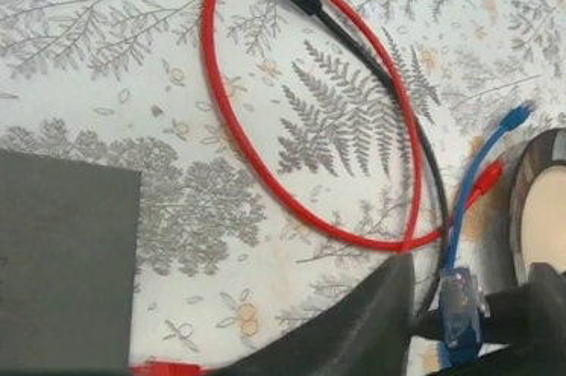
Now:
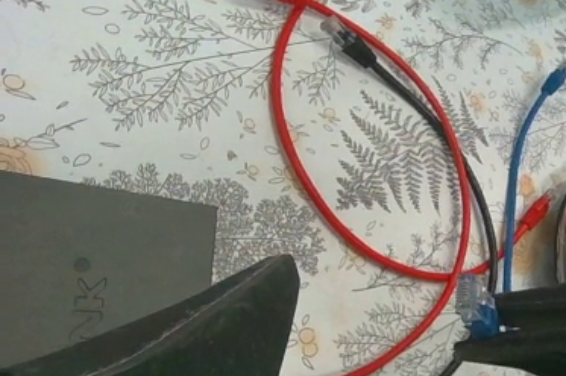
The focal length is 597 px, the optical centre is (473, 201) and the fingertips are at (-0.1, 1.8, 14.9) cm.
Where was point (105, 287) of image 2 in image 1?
[4, 267]
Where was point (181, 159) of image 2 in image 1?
[95, 115]
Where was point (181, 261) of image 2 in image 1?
[98, 234]
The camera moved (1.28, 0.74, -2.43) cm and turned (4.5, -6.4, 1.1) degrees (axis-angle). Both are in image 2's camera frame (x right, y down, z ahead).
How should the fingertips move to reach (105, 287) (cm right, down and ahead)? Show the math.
Same point in image 1: (4, 267)
Lens distortion: small
Corrected for the turn = (4, 267) rotated by (-4.5, 6.4, -1.1) degrees = (101, 316)
Shift in y = 316 - 287 = 29 px
Pixels from centre = 316 - 201 = 115 px
Depth = (focal length × move down - pixels from centre × move ahead) / shift = (597 × 0.74 - 115 × (-2.43)) / 29 = (441.78 - (-279.45)) / 29 = 721.23 / 29 = 24.9 cm
Right of the camera ≈ -15.6 cm
Down from the camera ≈ 3.6 cm
From the fingertips = (right, down, depth) - fingertips = (-15.6, 3.6, 24.9) - (-0.1, 1.8, 14.9) = (-15.5, 1.8, 10.0) cm
Is that point where the fingertips would close? no
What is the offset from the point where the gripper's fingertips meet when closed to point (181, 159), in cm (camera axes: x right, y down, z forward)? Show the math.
Same point in image 1: (95, 115)
Lens distortion: too large to triangulate
Depth by eye ≈ 31.3 cm
Right of the camera ≈ -15.5 cm
Down from the camera ≈ -2.2 cm
From the fingertips = (right, down, depth) - fingertips = (-15.5, -2.2, 31.3) - (-0.1, 1.8, 14.9) = (-15.4, -4.0, 16.4) cm
Is that point where the fingertips would close? no
